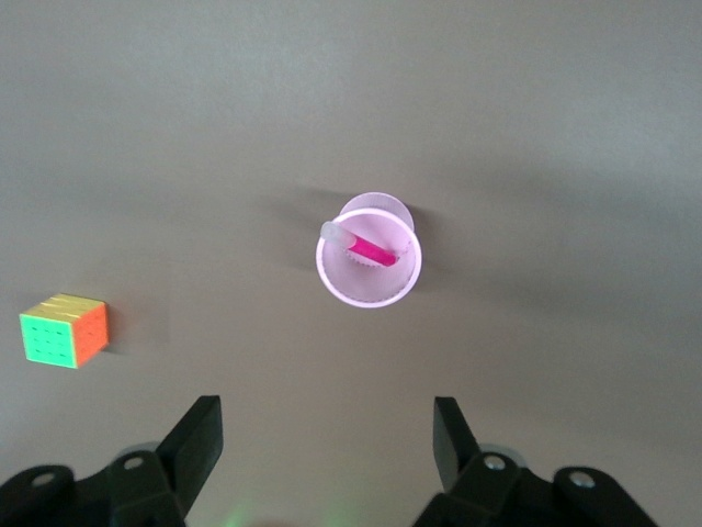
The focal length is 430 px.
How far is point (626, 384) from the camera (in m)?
0.486
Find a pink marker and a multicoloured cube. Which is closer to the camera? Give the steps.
Pink marker: at (335, 233), depth ≈ 34.6 cm
Multicoloured cube: at (64, 329), depth ≈ 46.5 cm
Depths: 34.6 < 46.5
Closer to the camera: pink marker
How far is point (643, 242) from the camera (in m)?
0.429
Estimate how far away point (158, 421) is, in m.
0.574
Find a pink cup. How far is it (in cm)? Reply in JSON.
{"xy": [340, 277], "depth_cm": 40.3}
